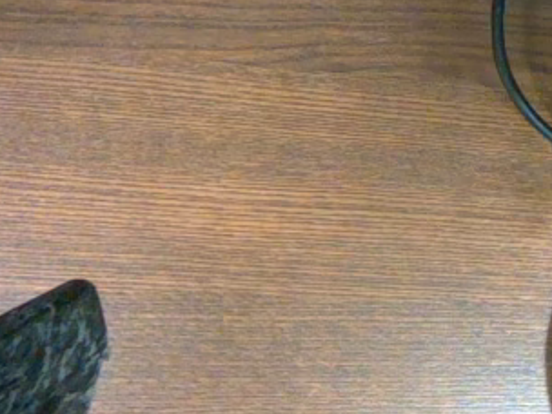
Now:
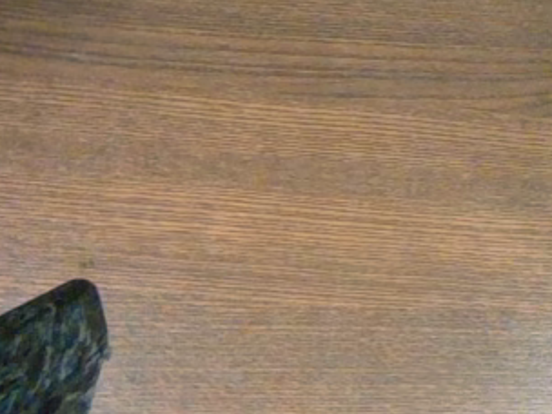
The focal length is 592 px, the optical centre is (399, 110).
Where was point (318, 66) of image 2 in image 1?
[35, 8]
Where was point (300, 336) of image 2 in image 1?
out of view
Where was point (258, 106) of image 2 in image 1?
out of view
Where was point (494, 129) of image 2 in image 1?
[249, 86]
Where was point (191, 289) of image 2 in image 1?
out of view
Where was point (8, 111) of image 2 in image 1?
out of view
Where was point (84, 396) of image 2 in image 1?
on the gripper
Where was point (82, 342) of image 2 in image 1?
on the gripper
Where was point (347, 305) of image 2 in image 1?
hidden
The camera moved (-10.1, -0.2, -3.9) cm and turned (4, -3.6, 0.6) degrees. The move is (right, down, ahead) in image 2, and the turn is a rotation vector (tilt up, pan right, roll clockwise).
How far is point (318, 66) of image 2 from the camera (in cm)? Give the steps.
Same point in image 1: (35, 8)
Lens distortion: small
Corrected for the turn = (35, 8) rotated by (-4, 3.6, -0.6) degrees = (87, 56)
Disparity in x = 87 - 318 = -231 px
Pixels from centre = 87 - 399 = -312 px
Depth = (focal length × move right - pixels from centre × move ahead) / disparity = (592 × (-10.1) - (-312) × (-3.9)) / (-231) = (-5979.2 - 1216.8) / (-231) = -7196 / (-231) = 31.2 cm
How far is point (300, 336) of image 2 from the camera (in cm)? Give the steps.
Same point in image 1: out of view, so can't triangulate
Estimated depth ≈ 27.6 cm
